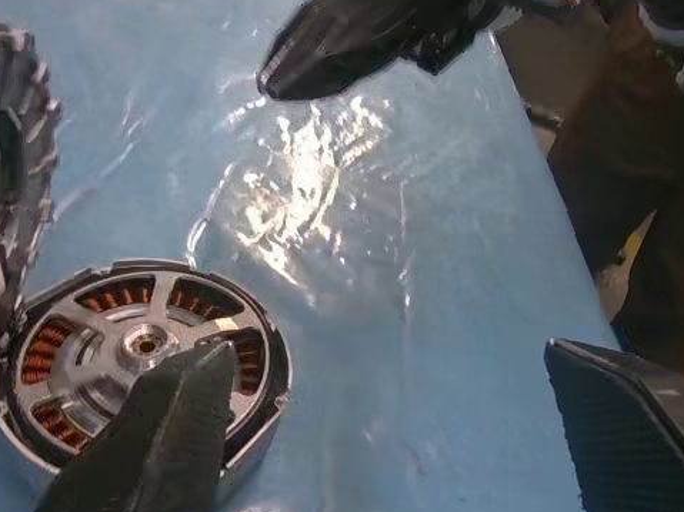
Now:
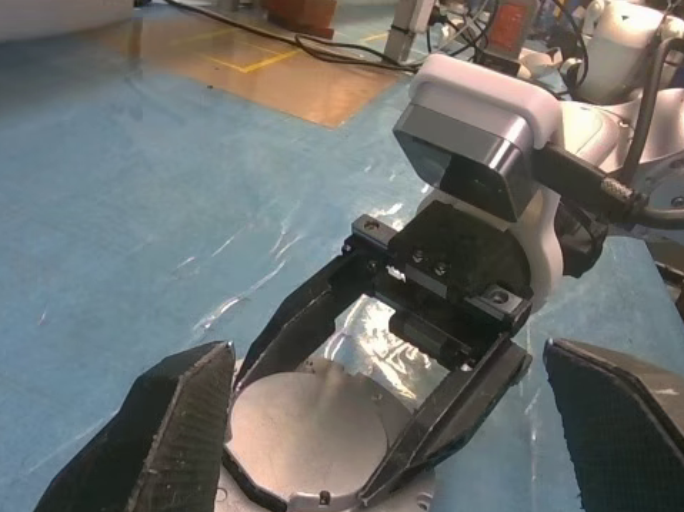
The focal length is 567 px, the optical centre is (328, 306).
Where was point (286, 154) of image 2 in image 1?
[127, 14]
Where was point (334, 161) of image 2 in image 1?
[185, 19]
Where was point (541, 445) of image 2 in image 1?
[414, 310]
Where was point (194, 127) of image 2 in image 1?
out of view
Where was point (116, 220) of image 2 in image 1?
out of view
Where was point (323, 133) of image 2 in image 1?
out of view
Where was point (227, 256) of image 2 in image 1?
[64, 142]
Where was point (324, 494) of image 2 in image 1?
hidden
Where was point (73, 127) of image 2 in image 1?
out of view
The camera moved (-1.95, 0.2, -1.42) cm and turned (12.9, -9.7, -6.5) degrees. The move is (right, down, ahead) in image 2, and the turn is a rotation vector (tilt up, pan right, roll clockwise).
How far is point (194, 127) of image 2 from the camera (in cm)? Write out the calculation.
Match in image 1: out of view, so can't triangulate
Depth by eye ≈ 52.4 cm
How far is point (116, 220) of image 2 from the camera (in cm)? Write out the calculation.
Match in image 1: out of view, so can't triangulate
Depth by eye ≈ 35.8 cm
